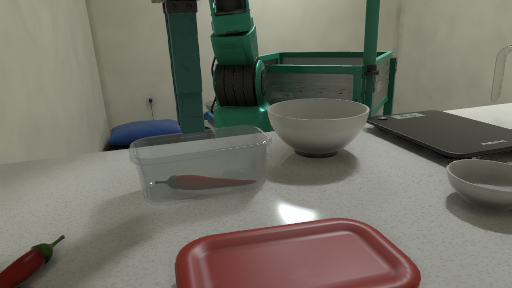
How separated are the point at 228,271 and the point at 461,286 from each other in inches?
6.64

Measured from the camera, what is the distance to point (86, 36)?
275.2 centimetres

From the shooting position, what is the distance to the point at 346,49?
369.5cm

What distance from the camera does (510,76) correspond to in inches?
104.46

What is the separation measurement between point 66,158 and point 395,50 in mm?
3984

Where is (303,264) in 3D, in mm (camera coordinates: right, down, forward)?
(35, 88, 247)

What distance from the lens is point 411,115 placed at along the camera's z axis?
0.64 meters

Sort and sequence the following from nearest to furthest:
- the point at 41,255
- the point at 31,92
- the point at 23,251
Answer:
1. the point at 41,255
2. the point at 23,251
3. the point at 31,92

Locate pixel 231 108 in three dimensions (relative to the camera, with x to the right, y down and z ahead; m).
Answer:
(-0.064, -0.092, 0.877)

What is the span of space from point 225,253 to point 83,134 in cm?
228.1

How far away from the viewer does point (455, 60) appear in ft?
10.25

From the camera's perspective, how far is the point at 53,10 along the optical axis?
6.282 feet

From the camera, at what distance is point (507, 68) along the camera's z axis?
2668 mm

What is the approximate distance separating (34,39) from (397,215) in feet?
5.80

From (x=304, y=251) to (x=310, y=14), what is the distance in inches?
139.56

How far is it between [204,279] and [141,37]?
322.6 centimetres

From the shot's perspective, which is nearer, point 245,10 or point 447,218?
point 447,218

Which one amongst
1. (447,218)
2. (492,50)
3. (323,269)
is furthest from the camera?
(492,50)

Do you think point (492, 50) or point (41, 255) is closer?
point (41, 255)

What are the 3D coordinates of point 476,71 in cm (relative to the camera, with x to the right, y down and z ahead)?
(191.4, -62.9, 293.2)

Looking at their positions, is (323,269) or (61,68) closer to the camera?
(323,269)

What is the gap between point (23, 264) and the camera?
265 millimetres

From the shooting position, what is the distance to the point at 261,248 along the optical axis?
0.27m
